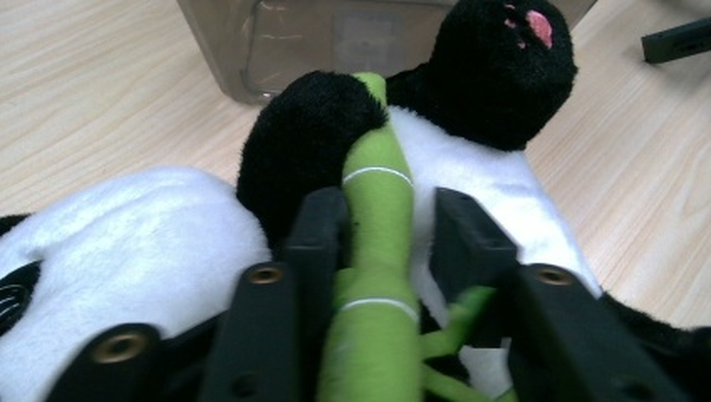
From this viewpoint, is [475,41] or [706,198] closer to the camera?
[475,41]

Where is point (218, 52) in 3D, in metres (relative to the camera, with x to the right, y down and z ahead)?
(-0.075, -0.081, 0.198)

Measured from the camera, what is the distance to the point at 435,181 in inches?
4.03

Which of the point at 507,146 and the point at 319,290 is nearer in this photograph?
the point at 319,290

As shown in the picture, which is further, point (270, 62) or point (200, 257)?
point (270, 62)

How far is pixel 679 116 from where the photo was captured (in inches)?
10.46

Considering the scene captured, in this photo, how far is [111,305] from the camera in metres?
0.07

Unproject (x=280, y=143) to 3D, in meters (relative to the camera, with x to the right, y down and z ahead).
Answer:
(-0.021, -0.016, 0.101)

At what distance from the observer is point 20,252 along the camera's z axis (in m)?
0.09

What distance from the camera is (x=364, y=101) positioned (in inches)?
4.02

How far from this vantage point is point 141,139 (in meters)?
0.22

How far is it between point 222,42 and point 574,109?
23.9cm

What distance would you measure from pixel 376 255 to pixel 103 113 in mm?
230

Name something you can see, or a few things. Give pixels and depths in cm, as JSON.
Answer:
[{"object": "green bamboo stalk", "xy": [378, 173], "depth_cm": 9.4}]

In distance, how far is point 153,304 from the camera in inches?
2.85

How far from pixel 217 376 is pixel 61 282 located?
53mm

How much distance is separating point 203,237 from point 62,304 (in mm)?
29

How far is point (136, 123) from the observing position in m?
0.23
